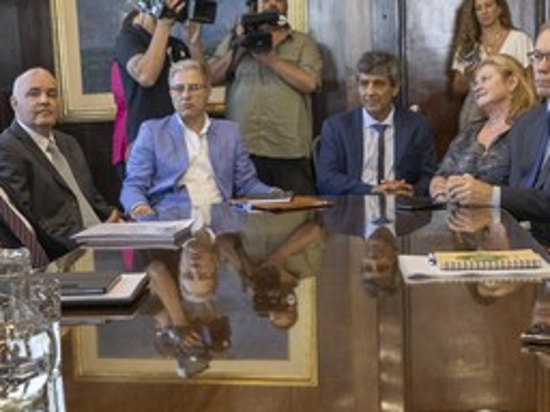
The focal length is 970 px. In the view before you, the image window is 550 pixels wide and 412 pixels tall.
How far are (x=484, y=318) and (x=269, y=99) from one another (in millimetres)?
3797

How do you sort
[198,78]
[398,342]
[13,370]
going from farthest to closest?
[198,78] → [398,342] → [13,370]

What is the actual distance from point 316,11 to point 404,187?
206 centimetres

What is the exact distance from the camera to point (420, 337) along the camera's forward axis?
1.48 meters

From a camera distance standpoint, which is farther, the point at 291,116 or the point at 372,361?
the point at 291,116

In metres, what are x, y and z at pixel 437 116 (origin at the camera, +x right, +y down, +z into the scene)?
(0.93, -0.51, 5.66)

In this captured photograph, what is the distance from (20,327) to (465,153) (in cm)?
338

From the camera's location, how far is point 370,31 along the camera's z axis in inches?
212

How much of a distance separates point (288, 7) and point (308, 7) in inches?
4.9

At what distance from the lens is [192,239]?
101 inches

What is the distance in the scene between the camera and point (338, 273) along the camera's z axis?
203cm

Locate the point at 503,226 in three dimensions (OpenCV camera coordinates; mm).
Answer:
(642, 59, 2773)

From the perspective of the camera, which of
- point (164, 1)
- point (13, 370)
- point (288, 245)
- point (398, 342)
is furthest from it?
point (164, 1)

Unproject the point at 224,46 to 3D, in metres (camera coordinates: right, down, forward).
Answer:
(-0.29, -0.90, 5.55)

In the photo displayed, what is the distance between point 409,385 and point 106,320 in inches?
25.6

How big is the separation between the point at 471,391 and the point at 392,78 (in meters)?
3.43

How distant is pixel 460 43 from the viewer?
542 cm

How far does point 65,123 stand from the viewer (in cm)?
594

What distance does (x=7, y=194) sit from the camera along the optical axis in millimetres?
3103

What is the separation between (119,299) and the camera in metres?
1.81

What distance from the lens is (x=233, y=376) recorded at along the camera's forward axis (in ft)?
4.28

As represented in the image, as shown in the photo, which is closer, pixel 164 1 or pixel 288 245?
pixel 288 245

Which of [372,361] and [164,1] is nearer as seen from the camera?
[372,361]
